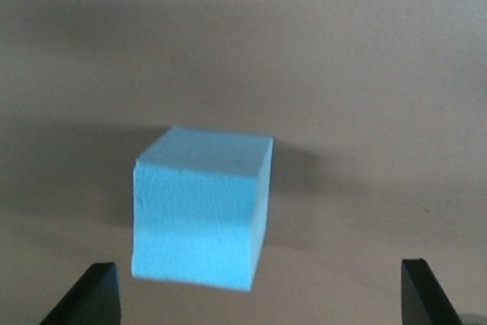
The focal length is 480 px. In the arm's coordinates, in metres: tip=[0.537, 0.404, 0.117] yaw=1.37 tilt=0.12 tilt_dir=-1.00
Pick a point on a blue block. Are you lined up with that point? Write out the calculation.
Blue block: at (203, 181)
Where the gripper would land: (289, 159)
Error right in the picture ≈ -0.032 m
Error up in the picture ≈ 0.014 m (measured parallel to the ground, though from here the point appears below the landing spot)
Picture right, in the arm's axes = (cos(yaw), sin(yaw)) = (cos(1.37), sin(1.37)) = (0.199, 0.980)
Picture up, in the arm's axes = (-sin(yaw), cos(yaw)) = (-0.980, 0.199)
Move = error right * picture right + error up * picture up = -0.032 * (0.199, 0.980) + 0.014 * (-0.980, 0.199) = (-0.020, -0.029) m
Goal = tip + move = (0.537, 0.404) + (-0.020, -0.029) = (0.517, 0.375) m
Length of the move = sqrt((-0.020)^2 + (-0.029)^2) = 0.035 m
Lined up (within 0.02 m)? 0.035 >= 0.02, so no
